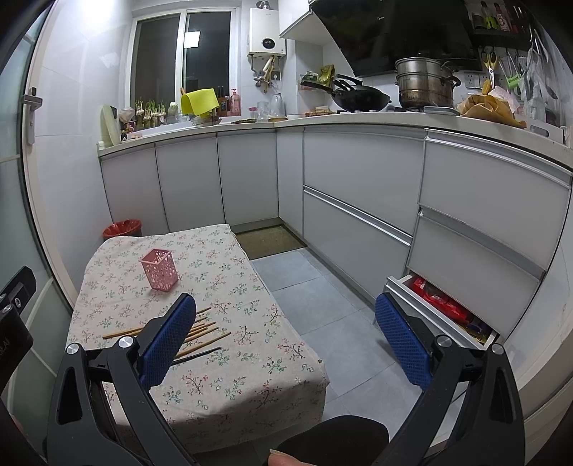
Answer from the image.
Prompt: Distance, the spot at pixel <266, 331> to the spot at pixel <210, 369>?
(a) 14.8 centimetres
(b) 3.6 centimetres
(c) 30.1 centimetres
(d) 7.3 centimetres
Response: a

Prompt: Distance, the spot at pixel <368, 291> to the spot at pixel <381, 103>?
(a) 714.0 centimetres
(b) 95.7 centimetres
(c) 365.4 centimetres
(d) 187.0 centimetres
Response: b

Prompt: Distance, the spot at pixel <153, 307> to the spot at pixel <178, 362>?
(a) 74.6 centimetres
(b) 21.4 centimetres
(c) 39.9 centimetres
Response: b

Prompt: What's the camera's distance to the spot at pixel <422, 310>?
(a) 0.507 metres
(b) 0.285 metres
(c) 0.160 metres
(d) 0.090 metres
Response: a

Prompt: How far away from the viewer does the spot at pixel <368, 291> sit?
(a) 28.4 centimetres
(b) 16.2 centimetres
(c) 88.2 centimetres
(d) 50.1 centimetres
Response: c

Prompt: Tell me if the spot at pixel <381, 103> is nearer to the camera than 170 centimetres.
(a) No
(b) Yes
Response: b

